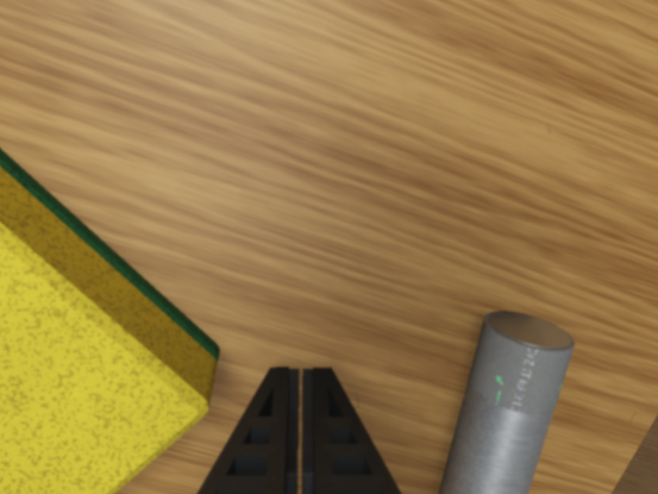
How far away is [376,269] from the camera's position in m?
0.143

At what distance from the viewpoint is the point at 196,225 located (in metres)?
0.136

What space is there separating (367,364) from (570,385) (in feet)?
0.183

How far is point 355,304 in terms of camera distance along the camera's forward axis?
0.146 meters

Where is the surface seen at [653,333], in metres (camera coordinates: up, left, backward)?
(-0.023, -0.086, -0.156)

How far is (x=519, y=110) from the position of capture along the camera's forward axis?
13.4 centimetres

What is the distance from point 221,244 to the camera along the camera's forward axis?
0.138 metres

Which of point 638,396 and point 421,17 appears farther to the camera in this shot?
point 638,396

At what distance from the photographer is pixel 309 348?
0.149 meters

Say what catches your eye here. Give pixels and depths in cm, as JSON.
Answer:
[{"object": "battery", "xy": [503, 417], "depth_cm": 13.6}, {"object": "sponge", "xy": [48, 348], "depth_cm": 11.3}]

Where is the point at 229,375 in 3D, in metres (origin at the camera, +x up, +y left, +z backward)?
(-0.033, 0.025, -0.149)

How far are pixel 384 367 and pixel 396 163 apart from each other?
5.3 cm

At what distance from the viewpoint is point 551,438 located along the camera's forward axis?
163mm

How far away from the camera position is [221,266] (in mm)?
140

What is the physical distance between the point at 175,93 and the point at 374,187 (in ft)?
0.162

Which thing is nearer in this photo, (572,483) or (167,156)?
(167,156)

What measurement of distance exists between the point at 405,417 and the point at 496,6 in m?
0.104
